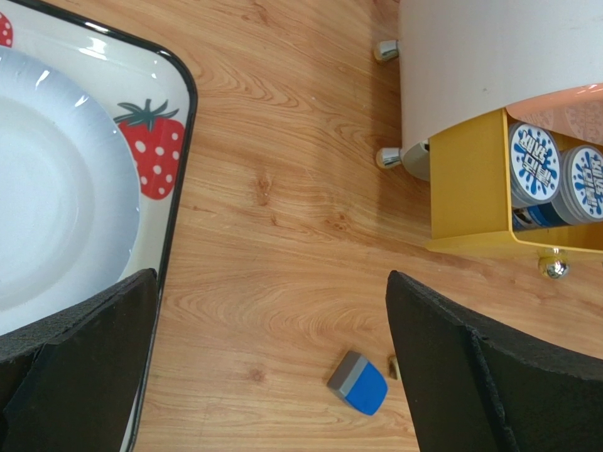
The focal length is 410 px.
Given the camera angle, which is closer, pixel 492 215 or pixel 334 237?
pixel 492 215

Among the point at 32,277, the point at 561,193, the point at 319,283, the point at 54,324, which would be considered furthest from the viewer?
the point at 319,283

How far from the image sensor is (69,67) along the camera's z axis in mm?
310

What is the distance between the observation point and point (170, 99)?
34.6cm

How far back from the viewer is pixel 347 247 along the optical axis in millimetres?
427

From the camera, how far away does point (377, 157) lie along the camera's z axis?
0.458m

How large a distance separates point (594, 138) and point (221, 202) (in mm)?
305

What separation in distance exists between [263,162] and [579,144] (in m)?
0.273

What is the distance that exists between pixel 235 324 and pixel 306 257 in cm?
9.5

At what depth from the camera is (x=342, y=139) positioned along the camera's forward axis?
44.0cm

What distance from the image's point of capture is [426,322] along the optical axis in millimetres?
112

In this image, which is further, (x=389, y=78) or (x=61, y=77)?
(x=389, y=78)

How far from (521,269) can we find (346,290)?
0.285 m

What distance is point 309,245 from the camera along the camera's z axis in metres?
0.405

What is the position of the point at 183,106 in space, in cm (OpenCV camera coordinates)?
(-10.3, -10.4, 34.9)

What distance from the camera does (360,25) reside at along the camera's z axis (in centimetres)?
47.4

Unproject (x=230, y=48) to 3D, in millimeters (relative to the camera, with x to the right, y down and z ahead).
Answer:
(-69, -170, 388)
